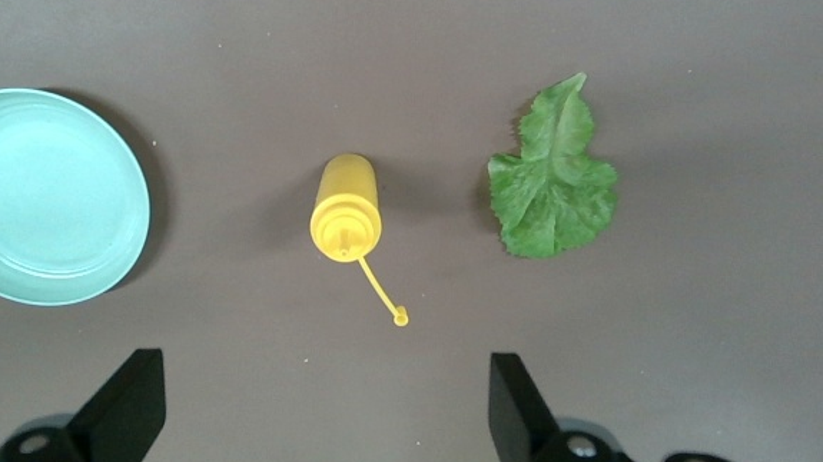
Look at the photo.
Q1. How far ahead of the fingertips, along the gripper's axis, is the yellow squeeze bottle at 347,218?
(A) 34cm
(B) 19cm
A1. B

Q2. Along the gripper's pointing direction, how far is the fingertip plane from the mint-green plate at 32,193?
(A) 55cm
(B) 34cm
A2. B

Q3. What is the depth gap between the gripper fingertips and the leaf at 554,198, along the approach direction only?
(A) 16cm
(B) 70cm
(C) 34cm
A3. C

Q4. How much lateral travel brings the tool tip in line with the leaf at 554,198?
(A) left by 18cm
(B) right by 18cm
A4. B

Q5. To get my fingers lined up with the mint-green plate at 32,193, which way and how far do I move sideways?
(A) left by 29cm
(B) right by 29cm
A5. A

